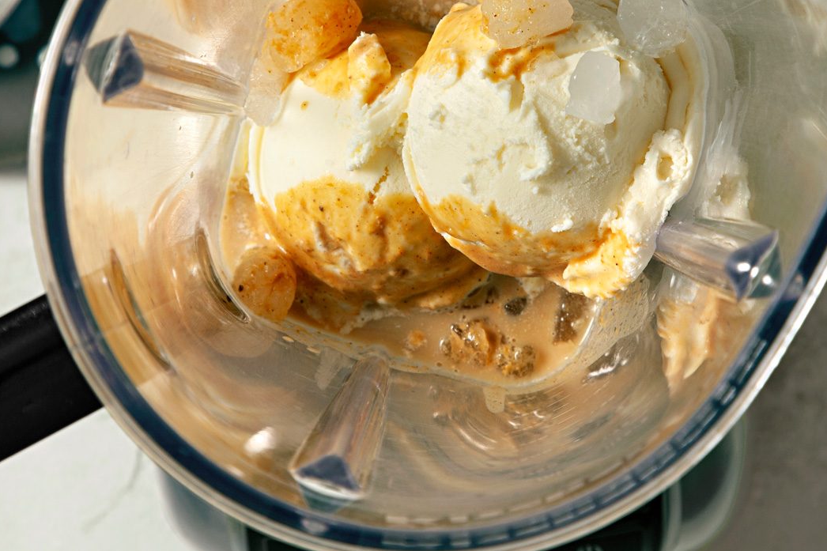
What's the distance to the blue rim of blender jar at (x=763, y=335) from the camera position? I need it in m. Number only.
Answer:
0.252
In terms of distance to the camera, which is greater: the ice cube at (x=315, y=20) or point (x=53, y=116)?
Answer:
ice cube at (x=315, y=20)
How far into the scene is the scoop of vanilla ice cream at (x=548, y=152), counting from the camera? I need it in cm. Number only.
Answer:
29.1
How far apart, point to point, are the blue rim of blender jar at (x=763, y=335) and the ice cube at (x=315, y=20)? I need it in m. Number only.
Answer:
0.132
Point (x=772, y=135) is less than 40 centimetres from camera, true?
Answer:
Yes
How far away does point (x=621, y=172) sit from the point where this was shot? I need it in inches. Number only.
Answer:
11.7
